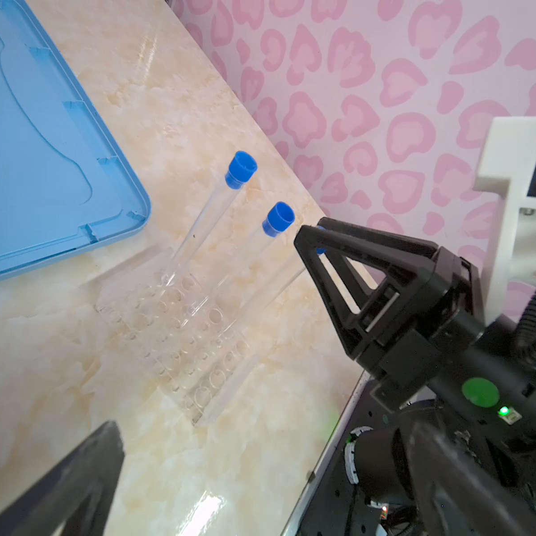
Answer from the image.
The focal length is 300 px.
I want to know the distance between the gripper fingertips and the blue cap at [242, 166]. (Unit: cm) Format: JSON
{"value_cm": 14.7}
